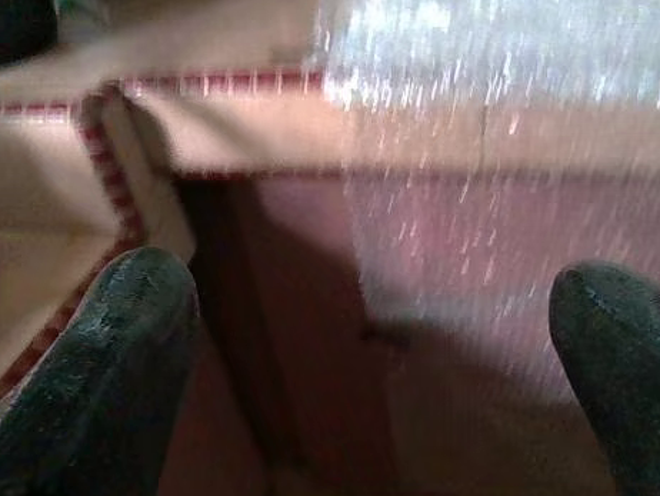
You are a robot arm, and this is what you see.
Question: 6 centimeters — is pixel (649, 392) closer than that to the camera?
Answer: no

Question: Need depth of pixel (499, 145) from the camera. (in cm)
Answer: 36.2 centimeters

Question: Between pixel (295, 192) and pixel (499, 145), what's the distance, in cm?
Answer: 17.7 centimeters

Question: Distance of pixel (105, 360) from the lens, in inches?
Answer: 2.7 inches

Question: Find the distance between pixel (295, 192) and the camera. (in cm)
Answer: 47.5 centimeters

